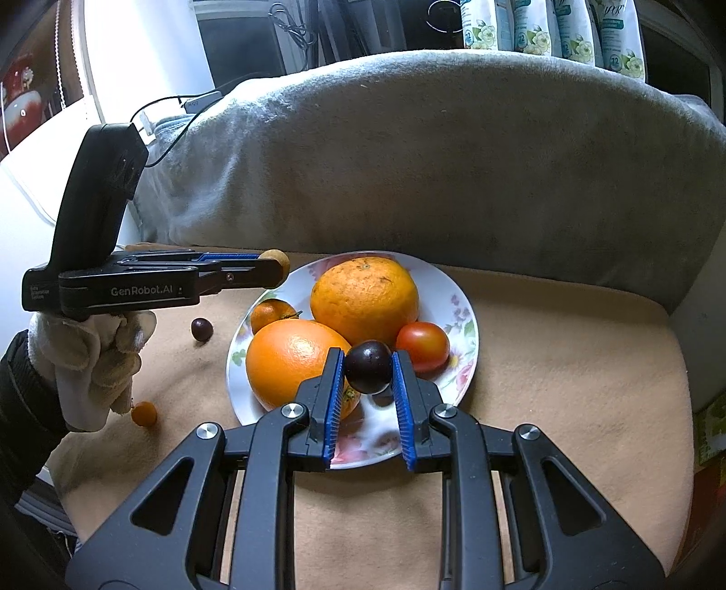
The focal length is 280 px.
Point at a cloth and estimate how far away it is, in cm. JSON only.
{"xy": [567, 363], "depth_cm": 15.3}
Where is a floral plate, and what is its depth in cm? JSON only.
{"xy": [458, 291], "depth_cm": 19.1}
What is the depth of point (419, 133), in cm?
16.4
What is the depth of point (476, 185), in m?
0.174
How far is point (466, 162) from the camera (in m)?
0.166
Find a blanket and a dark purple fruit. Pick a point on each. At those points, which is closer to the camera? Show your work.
Blanket: pixel (431, 154), depth ≈ 17.2 cm
Dark purple fruit: pixel (369, 366), depth ≈ 11.1 cm
Depths: 11.1 < 17.2
Closer: dark purple fruit
